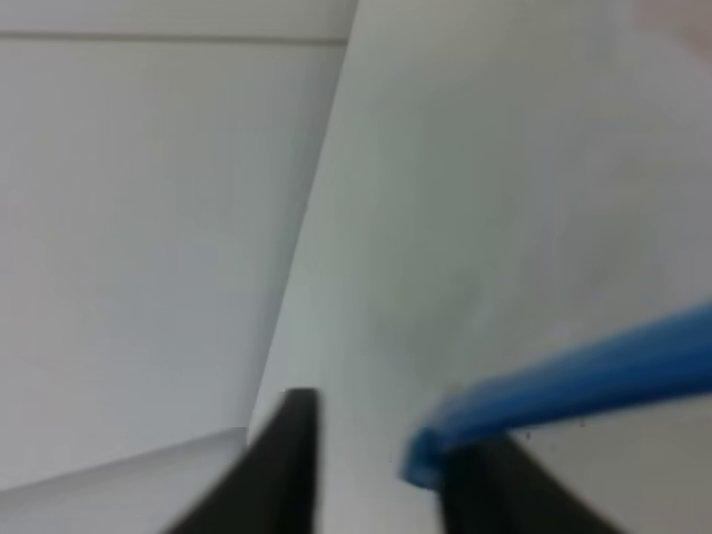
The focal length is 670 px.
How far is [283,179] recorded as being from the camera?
449 mm

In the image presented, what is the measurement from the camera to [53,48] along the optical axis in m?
0.334

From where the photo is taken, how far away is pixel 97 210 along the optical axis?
0.411 metres

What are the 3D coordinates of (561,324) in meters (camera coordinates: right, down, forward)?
(0.090, 0.027, 0.298)

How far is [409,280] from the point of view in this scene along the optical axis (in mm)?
393

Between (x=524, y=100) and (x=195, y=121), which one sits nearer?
(x=524, y=100)

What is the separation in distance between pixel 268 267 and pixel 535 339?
240 mm

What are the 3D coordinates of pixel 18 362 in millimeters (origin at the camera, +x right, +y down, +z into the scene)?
(-234, 69, 475)

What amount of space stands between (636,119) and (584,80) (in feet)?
0.091

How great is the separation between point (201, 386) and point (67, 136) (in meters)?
0.263

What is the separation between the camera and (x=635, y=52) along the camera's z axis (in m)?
0.239

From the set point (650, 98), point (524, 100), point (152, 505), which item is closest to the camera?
point (650, 98)

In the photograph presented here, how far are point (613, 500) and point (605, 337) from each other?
0.242 ft

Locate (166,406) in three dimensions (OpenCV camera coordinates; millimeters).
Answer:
(-157, 120, 568)

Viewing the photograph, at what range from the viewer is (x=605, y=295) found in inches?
10.75

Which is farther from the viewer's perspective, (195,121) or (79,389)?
(79,389)

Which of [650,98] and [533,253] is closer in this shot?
[650,98]

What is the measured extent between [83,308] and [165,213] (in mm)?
94

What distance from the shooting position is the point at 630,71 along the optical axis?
0.242 m

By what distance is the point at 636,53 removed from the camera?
238 mm

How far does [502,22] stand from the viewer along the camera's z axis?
0.289 m

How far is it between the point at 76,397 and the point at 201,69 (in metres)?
0.286

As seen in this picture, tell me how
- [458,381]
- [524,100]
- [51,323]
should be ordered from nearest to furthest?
[524,100] < [458,381] < [51,323]
